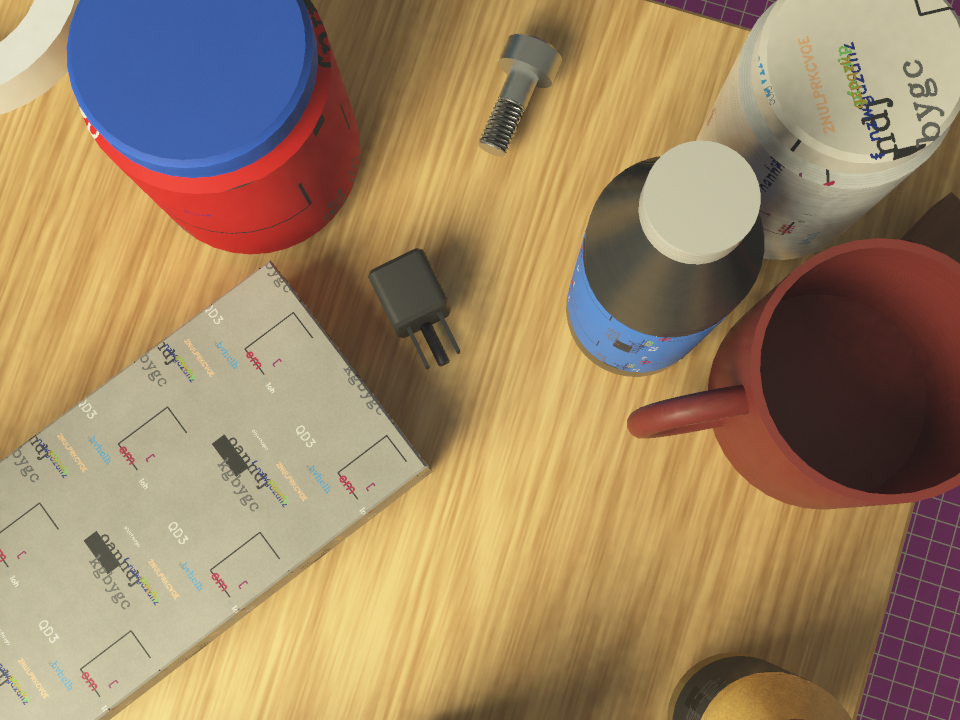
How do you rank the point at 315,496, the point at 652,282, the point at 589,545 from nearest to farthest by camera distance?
the point at 652,282 < the point at 315,496 < the point at 589,545

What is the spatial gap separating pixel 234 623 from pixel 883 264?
10.47 inches

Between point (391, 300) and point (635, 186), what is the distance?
0.134 meters

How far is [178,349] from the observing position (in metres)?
0.464

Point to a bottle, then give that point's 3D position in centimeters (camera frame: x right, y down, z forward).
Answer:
[665, 258], at (5.0, -2.8, 35.4)

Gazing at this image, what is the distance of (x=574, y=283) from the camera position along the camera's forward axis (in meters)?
0.446

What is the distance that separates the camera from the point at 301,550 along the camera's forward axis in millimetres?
454

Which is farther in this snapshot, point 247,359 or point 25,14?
point 25,14

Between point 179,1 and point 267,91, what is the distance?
4.0 centimetres

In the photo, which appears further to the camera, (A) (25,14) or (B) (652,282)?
(A) (25,14)

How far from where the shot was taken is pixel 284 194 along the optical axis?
440 millimetres

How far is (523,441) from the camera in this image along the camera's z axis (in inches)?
19.55

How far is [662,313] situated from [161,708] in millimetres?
248

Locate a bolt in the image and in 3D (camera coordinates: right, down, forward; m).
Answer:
(518, 87), at (0.015, -0.104, 0.497)

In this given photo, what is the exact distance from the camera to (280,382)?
0.462 meters

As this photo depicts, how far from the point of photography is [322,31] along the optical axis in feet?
1.373

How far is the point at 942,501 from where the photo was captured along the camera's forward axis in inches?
49.14

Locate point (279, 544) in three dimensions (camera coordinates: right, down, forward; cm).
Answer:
(-7.0, 6.4, 45.4)

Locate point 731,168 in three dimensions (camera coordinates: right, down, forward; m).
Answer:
(0.065, -0.049, 0.337)
